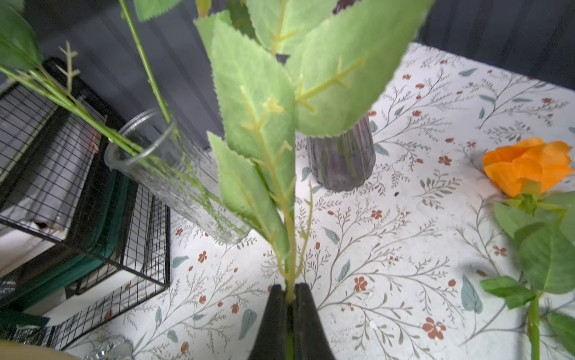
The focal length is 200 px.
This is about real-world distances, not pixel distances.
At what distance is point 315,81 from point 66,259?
345 millimetres

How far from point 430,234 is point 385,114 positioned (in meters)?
0.22

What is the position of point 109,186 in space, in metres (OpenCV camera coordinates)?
(-0.282, 0.009, 0.319)

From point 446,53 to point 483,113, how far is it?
18.2 cm

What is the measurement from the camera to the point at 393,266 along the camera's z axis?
0.795 feet

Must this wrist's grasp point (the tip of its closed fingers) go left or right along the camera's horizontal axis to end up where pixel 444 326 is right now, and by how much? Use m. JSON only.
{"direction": "right", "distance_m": 0.157}

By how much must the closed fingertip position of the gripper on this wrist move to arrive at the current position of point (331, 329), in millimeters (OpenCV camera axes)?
(50, 107, 131)

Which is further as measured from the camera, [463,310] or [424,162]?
[424,162]

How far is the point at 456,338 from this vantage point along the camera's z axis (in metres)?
0.19

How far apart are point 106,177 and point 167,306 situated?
21.1 cm

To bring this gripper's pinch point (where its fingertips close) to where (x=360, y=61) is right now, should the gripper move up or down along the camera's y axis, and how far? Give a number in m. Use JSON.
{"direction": "up", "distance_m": 0.082}

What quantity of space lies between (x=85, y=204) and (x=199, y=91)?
0.29 m

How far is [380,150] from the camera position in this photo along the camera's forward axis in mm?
338

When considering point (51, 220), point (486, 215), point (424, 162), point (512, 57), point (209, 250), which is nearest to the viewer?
point (51, 220)

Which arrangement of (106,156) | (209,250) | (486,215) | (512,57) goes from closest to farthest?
(106,156) < (486,215) < (209,250) < (512,57)

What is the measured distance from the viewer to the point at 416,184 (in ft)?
0.95

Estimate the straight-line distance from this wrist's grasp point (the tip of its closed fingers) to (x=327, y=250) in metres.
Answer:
0.19

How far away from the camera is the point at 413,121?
1.144 feet

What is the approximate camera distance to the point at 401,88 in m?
0.40

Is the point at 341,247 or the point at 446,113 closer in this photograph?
the point at 341,247

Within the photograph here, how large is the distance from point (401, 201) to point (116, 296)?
0.47 metres

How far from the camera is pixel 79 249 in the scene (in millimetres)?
229

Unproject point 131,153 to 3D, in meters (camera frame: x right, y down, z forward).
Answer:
(-0.162, -0.026, 0.209)

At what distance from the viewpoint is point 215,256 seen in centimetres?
32.2

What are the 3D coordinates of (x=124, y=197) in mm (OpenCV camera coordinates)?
(-270, 28, 334)

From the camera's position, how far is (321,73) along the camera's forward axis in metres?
0.06

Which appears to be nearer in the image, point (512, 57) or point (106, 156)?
point (106, 156)
